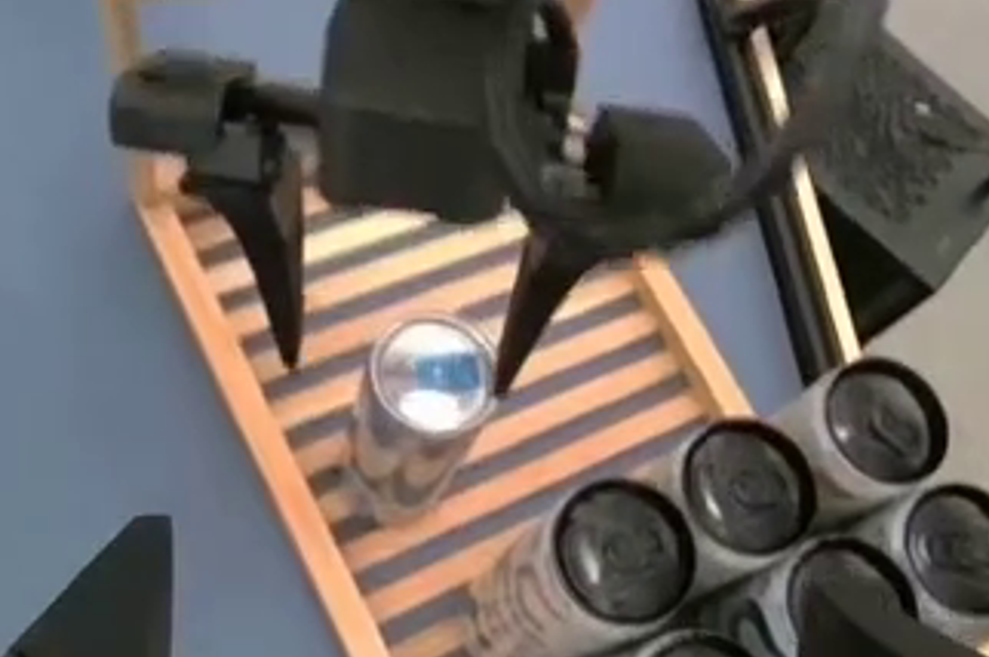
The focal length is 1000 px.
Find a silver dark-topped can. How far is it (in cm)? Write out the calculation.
Position in the image: (588, 581)
Edge pixels: (551, 514), (601, 652)
Span in pixels = √((601 − 551)² + (652 − 514)²) = 147 px
Physical span ≈ 5.4 cm
Depth = focal length × physical span / span in pixels = 1000 × 5.4 / 147 = 36.7 cm
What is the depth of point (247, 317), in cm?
51.0
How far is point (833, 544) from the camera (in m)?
0.372
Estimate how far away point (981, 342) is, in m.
1.746
